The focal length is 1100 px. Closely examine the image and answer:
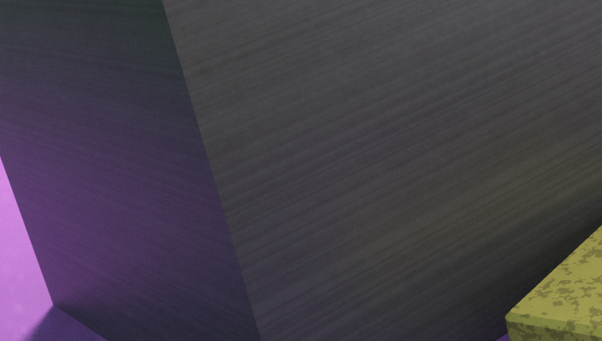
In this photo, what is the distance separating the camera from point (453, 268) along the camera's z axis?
1.177 feet

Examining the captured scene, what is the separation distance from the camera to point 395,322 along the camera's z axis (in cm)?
34.8

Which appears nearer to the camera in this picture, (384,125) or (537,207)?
(384,125)

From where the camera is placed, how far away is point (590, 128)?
386 mm

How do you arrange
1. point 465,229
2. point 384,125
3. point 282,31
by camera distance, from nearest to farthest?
point 282,31 → point 384,125 → point 465,229

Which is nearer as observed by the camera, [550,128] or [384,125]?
[384,125]

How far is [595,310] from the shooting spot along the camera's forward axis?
323 mm

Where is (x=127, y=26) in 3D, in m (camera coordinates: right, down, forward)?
(-0.049, -0.041, 0.311)

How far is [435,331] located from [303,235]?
0.212ft

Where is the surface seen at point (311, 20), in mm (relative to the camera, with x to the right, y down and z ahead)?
(3, -43, 314)

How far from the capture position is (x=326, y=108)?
0.321 meters

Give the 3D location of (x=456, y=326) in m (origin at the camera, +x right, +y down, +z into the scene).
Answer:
(0.051, 0.051, 0.363)

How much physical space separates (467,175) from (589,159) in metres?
0.057

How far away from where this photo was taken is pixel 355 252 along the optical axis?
1.098 feet

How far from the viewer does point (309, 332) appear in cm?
33.0

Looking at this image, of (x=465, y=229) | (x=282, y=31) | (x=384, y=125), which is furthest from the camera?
(x=465, y=229)

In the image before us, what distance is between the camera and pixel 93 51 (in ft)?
1.114

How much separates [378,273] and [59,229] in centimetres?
15.8

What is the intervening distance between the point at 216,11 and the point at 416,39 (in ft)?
0.230

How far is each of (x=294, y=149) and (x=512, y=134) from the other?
0.086 meters

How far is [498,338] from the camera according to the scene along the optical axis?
375 millimetres

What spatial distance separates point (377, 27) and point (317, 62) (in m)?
0.023
